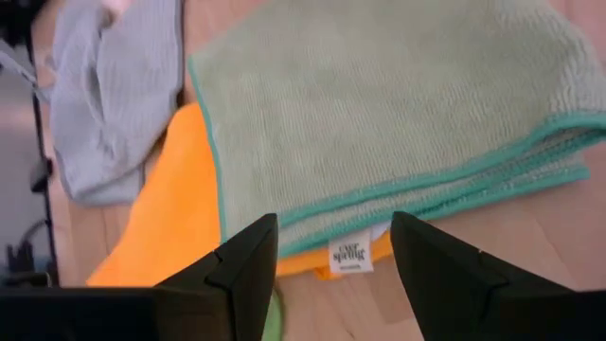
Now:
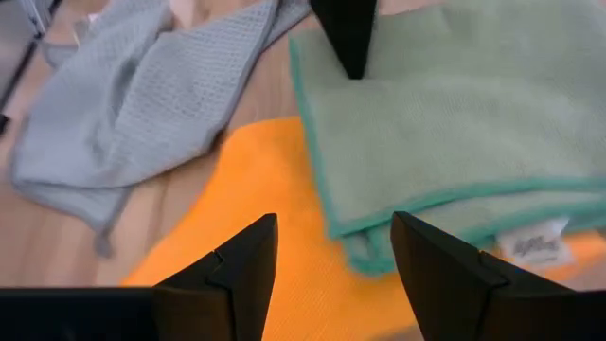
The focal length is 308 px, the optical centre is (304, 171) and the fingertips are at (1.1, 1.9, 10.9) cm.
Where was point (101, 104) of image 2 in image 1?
[92, 114]
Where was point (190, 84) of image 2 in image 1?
[143, 62]
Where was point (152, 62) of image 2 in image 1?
[106, 58]
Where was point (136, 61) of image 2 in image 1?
[94, 64]
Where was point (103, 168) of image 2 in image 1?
[116, 159]
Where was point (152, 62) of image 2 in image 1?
[107, 59]
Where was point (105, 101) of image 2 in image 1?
[92, 110]
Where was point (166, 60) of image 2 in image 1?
[115, 51]
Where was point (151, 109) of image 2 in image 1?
[124, 98]
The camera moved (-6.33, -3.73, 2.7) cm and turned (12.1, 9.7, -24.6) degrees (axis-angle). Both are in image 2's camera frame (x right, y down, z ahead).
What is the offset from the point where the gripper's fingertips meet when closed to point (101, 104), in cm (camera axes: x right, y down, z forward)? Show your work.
In image 1: (92, 114)
Lens distortion: small
With the camera's turn undone = (92, 114) rotated by (-12.1, -9.7, 24.6) degrees = (55, 74)
Disparity in x = 55 - 101 = -46 px
Pixels from centre = 55 - 304 = -249 px
Depth = (focal length · move right - pixels from centre · move ahead) / disparity = (308 · (-6.33) - (-249) · 2.7) / (-46) = (-1949.64 - (-672.3)) / (-46) = -1277.34 / (-46) = 27.8 cm
Right of the camera ≈ -18.5 cm
Down from the camera ≈ -6.2 cm
Offset = (right, down, depth) - fingertips = (-18.5, -6.2, 27.8) - (1.1, 1.9, 10.9) = (-19.6, -8.1, 16.9) cm
Between the fingers? no
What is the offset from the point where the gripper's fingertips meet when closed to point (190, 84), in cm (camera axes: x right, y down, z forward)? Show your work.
In image 1: (143, 62)
Lens distortion: small
With the camera's turn undone = (143, 62) rotated by (-12.1, -9.7, 24.6) degrees = (137, 55)
Disparity in x = 137 - 190 = -53 px
Pixels from centre = 137 - 304 = -167 px
Depth = (focal length · move right - pixels from centre · move ahead) / disparity = (308 · (-6.33) - (-167) · 2.7) / (-53) = (-1949.64 - (-450.9)) / (-53) = -1498.74 / (-53) = 28.3 cm
Right of the camera = (x - centre x) · depth / focal length = (190 - 304) · 28.3 / 308 = -10.5 cm
Down from the camera = (y - centre y) · depth / focal length = (84 - 171) · 28.3 / 308 = -8.0 cm
Offset = (right, down, depth) - fingertips = (-10.5, -8.0, 28.3) - (1.1, 1.9, 10.9) = (-11.6, -9.9, 17.4) cm
Between the fingers? no
